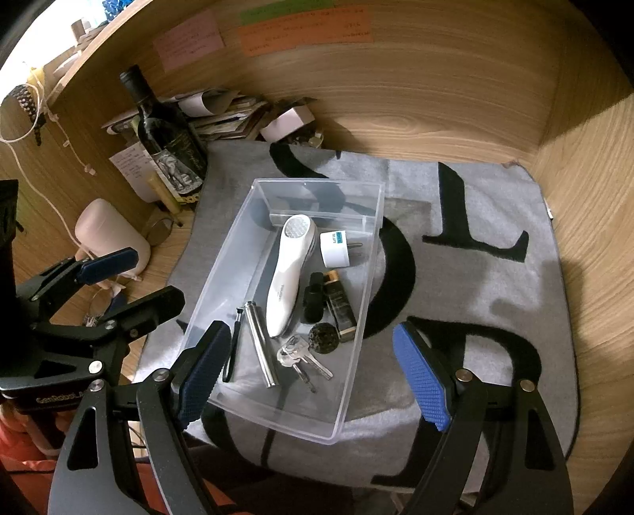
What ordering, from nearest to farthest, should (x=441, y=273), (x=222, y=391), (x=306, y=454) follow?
(x=306, y=454) < (x=222, y=391) < (x=441, y=273)

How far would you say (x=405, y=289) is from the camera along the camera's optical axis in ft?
0.861

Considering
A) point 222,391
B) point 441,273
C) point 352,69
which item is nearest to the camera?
point 222,391

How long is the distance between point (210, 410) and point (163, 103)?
1.307 feet

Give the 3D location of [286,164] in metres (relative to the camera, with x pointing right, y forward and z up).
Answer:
(-0.036, 0.355, 0.152)

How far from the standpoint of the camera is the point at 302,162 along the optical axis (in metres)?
0.356

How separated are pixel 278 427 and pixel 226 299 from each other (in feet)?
0.513

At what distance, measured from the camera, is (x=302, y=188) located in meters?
0.287

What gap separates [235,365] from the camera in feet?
0.835

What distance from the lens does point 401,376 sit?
0.706 feet

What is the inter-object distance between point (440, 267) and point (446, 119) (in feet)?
0.848

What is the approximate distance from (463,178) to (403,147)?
126mm

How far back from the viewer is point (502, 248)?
0.256m

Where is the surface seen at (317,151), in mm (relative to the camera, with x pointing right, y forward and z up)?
(12, 351, 174)

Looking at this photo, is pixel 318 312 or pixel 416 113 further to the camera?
pixel 416 113

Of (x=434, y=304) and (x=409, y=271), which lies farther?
(x=409, y=271)

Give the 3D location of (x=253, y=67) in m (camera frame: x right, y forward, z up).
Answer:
(-0.095, 0.307, 0.331)

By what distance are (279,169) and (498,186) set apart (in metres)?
0.358

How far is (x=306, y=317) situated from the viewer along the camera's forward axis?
246mm

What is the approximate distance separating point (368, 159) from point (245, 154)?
19.1 centimetres

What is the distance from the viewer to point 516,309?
21.1cm

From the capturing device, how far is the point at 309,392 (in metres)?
0.226

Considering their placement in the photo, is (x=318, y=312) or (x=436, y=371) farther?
(x=318, y=312)
